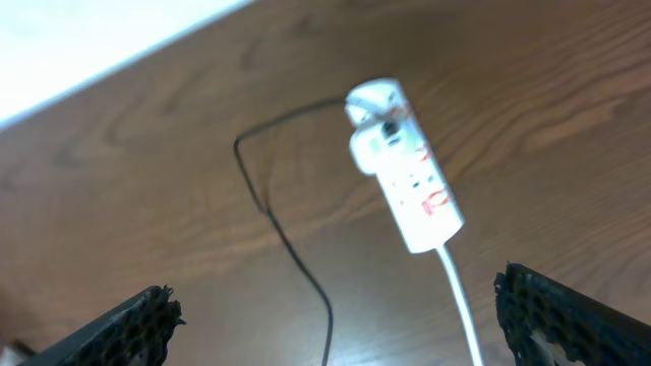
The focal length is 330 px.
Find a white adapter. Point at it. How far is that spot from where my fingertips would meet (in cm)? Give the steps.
Where the fingertips would meet: pixel (321, 302), depth ≈ 9.5 cm
White adapter: pixel (392, 153), depth ≈ 35.1 cm
Ahead = object depth − fingertip depth = 35.1 − 9.5 = 25.6 cm
Right of the fingertips ≈ 7.4 cm
Down from the fingertips ≈ -6.5 cm
Distance = √(ahead² + right² + down²) = √(25.6² + 7.4² + (-6.5)²) = 27.4 cm
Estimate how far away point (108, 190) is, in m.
0.49
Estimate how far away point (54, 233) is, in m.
0.50
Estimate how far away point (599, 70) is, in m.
0.37
